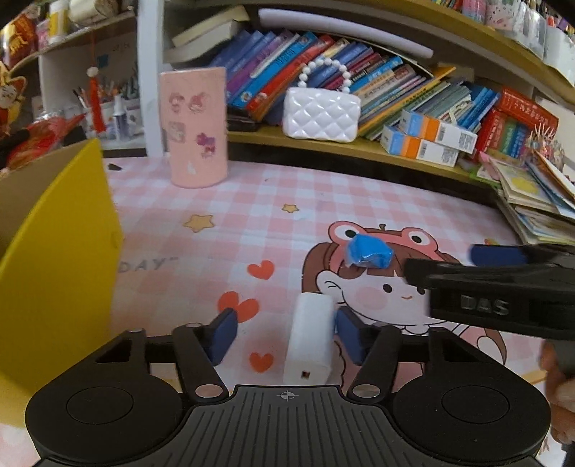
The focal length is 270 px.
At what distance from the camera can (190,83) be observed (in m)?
0.26

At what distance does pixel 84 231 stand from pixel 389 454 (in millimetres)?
214

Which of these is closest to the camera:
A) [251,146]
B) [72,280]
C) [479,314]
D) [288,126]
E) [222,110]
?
[479,314]

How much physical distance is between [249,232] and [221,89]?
184 mm

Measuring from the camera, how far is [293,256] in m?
0.26

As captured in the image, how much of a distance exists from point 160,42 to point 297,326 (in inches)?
18.21

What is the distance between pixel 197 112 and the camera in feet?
0.92

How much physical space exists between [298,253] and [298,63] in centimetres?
34.9

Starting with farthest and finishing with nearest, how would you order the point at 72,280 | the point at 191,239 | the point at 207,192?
1. the point at 207,192
2. the point at 191,239
3. the point at 72,280

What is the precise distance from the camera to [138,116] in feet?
1.66

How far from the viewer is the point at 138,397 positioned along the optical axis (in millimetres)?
52

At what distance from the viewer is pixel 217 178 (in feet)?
1.16

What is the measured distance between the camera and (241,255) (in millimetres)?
255

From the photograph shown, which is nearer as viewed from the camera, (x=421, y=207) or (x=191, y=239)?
(x=191, y=239)

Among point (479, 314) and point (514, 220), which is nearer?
point (479, 314)

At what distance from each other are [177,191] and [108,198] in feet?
0.43

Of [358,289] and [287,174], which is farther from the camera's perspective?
[287,174]

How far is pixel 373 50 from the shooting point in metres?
0.36

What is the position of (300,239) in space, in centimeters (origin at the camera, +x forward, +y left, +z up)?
(28.1, -1.2, 0.8)

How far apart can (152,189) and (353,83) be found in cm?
37.2

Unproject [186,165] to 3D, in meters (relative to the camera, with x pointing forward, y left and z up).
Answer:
(0.321, 0.134, 0.108)

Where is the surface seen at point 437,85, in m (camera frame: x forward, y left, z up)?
(0.373, -0.273, 0.299)

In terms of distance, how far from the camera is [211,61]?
0.39 metres
